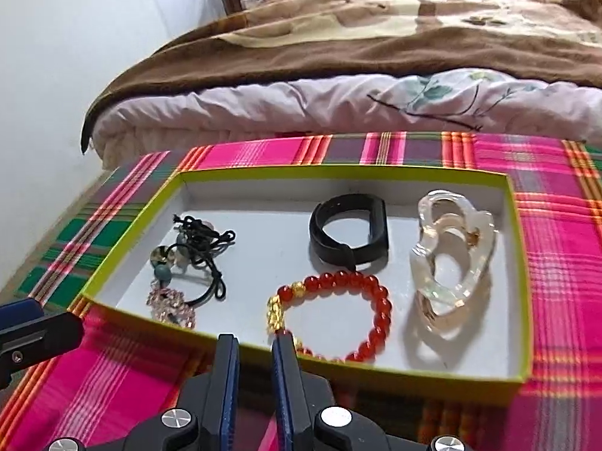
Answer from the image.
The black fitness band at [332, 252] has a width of 5 cm.
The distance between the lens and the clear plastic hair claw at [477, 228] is 18 cm.
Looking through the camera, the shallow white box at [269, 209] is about 30 cm away.
